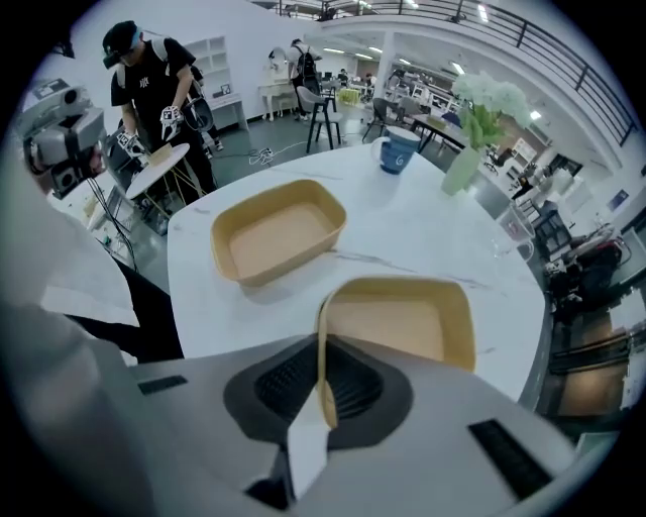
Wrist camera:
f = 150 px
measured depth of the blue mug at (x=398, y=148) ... 0.250 meters
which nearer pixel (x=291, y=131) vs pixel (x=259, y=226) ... Pixel (x=259, y=226)
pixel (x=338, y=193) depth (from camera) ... 0.269 meters
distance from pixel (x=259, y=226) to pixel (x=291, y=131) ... 2.781 meters
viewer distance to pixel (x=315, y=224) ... 0.230 meters
